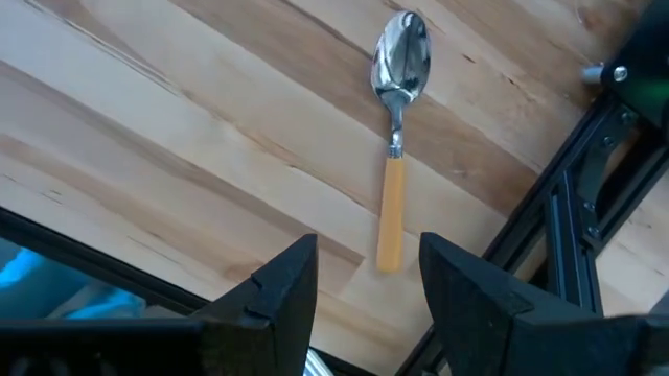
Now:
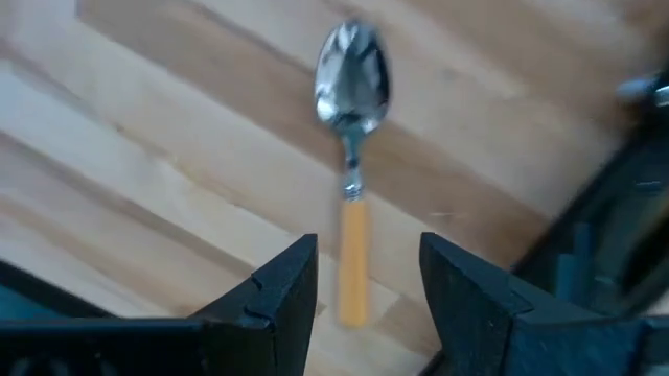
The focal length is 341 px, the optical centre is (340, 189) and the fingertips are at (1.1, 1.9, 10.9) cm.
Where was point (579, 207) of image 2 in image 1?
[559, 164]
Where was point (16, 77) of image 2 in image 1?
[93, 46]
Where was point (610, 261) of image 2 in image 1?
[589, 194]
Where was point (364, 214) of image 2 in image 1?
[403, 171]
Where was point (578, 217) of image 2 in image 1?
[561, 169]
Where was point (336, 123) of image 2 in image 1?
[384, 96]
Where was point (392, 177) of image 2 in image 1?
[423, 139]
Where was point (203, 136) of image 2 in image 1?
[268, 104]
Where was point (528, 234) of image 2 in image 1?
[523, 186]
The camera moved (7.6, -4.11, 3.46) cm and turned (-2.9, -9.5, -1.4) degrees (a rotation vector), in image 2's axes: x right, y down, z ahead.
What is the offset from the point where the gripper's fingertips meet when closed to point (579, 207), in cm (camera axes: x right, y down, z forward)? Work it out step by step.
Match in image 1: (559, 164)
Lens distortion: small
With the camera's turn undone = (559, 164) rotated by (2.9, 9.5, 1.4) degrees = (652, 149)
Disparity in x = 652 - 579 = 73 px
Pixels from centre = 652 - 340 = 312 px
Depth = (focal length × move right - pixels from centre × move ahead) / disparity = (341 × 7.6 - 312 × 3.46) / 73 = (2591.6 - 1079.52) / 73 = 1512.08 / 73 = 20.7 cm
Right of the camera ≈ 14.7 cm
Down from the camera ≈ 1.1 cm
Offset = (right, down, depth) - fingertips = (14.7, 1.1, 20.7) - (1.1, 1.9, 10.9) = (13.6, -0.8, 9.8) cm
Would closing now pinch that exact spot? no
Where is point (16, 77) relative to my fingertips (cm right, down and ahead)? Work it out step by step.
Match in image 1: (93, 46)
Lens distortion: small
With the camera's turn undone = (93, 46) rotated by (2.9, 9.5, 1.4) degrees = (170, 35)
Disparity in x = 170 - 16 = 154 px
Pixels from centre = 170 - 340 = -170 px
Depth = (focal length × move right - pixels from centre × move ahead) / disparity = (341 × 7.6 - (-170) × 3.46) / 154 = (2591.6 - (-588.2)) / 154 = 3179.8 / 154 = 20.6 cm
Right of the camera ≈ -19.9 cm
Down from the camera ≈ -6.8 cm
Offset = (right, down, depth) - fingertips = (-19.9, -6.8, 20.6) - (1.1, 1.9, 10.9) = (-21.0, -8.7, 9.7) cm
Would closing now pinch that exact spot? no
